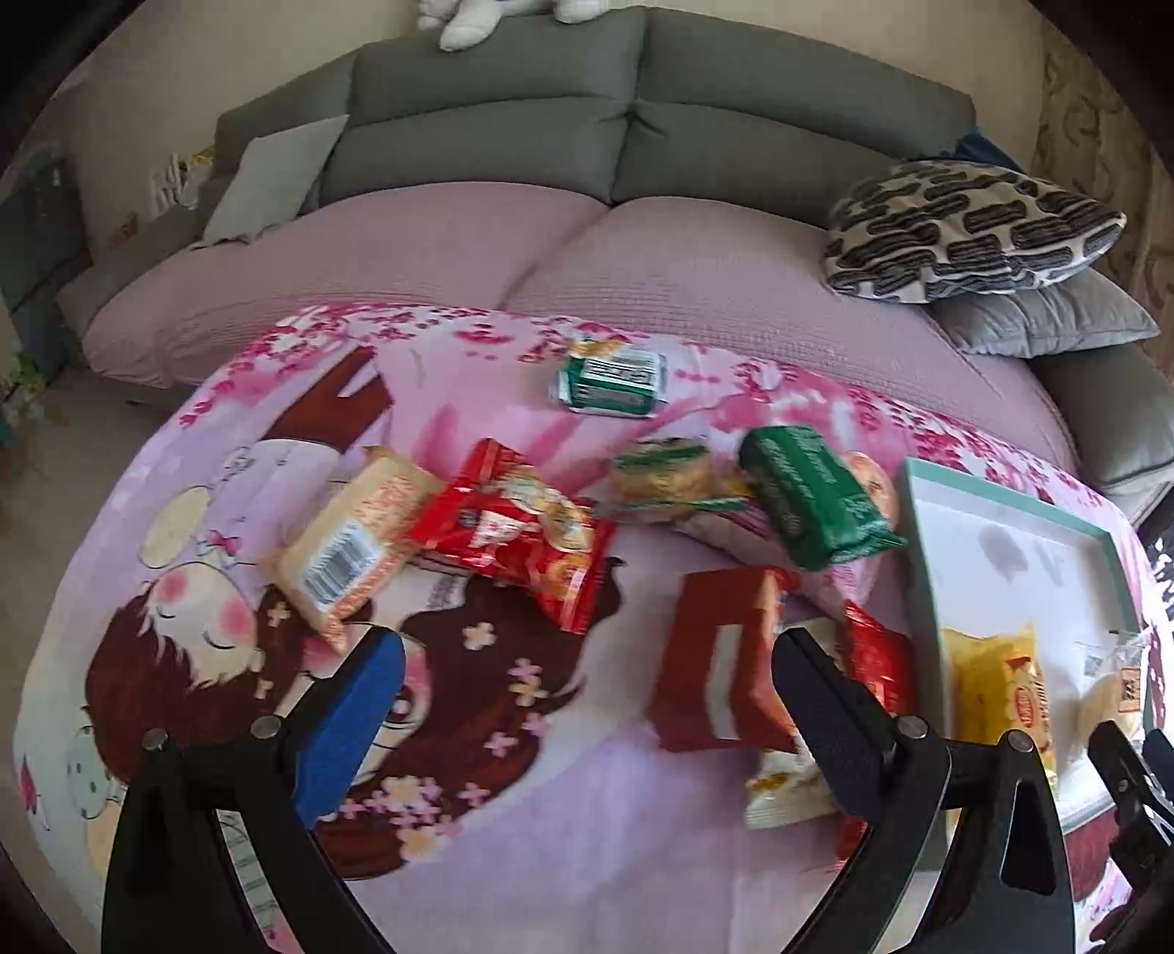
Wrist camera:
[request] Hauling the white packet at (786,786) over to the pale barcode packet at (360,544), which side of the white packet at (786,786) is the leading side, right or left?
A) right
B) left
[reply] B
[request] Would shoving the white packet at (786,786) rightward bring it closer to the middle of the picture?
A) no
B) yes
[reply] A
